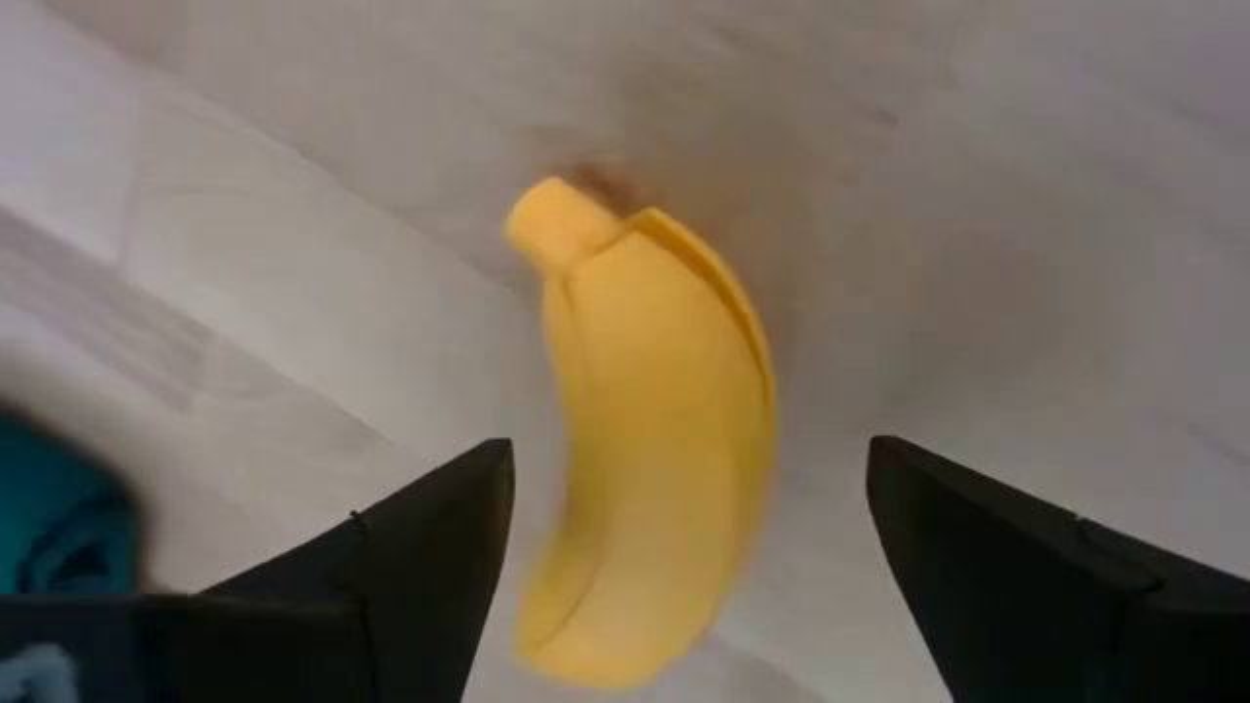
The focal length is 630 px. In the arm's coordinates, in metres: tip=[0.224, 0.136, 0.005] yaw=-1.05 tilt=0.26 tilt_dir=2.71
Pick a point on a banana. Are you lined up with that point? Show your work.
Banana: pixel (657, 348)
Spot straight below the gripper: (688, 460)
Gap right in the picture ≈ -0.005 m
Gap up in the picture ≈ 0.028 m
Picture right, in the arm's axes = (cos(yaw), sin(yaw)) = (cos(-1.05), sin(-1.05)) = (0.498, -0.867)
Picture up, in the arm's axes = (-sin(yaw), cos(yaw)) = (0.867, 0.498)
Move = gap right * picture right + gap up * picture up = -0.005 * (0.498, -0.867) + 0.028 * (0.867, 0.498) = (0.022, 0.018) m
New position = tip + move = (0.224, 0.136) + (0.022, 0.018) = (0.246, 0.154) m
Length of the move = sqrt(0.022^2 + 0.018^2) = 0.028 m
Lined up (within 0.02 m)? 0.028 >= 0.02, so no
